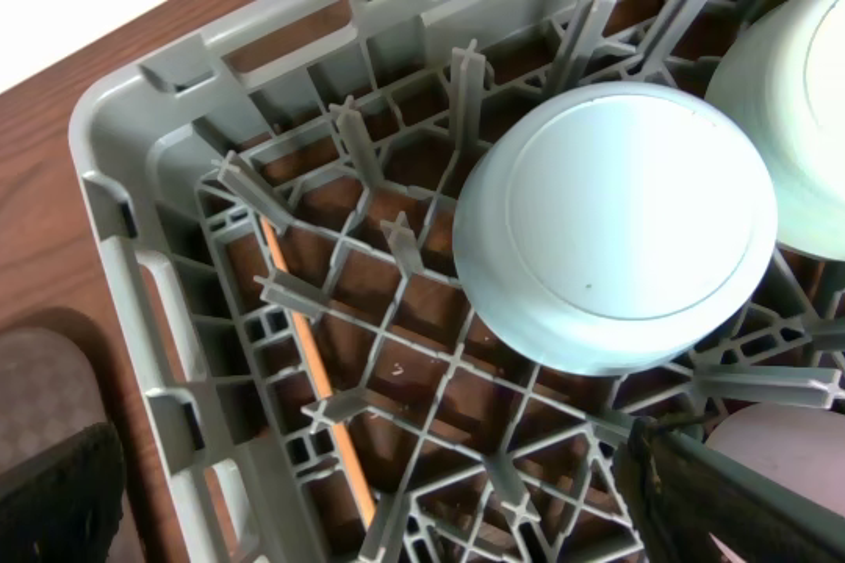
Q: In the wrist camera image, what side-to-side and up-down translation aligns the tool tip with the mint-green bowl @ 830,127, in mm?
A: Right by 159 mm and up by 47 mm.
Q: How far are the tips of the gripper jaws from the pink cup @ 791,446, in mm?
A: 184 mm.
Q: Where does the light-blue bowl @ 615,227 sit laterally compared with the fingertips, in mm?
A: Right by 87 mm.
Q: How far are you from the wooden stick @ 321,376? Measure from the fingertips. Give it in mm.
A: 163 mm.
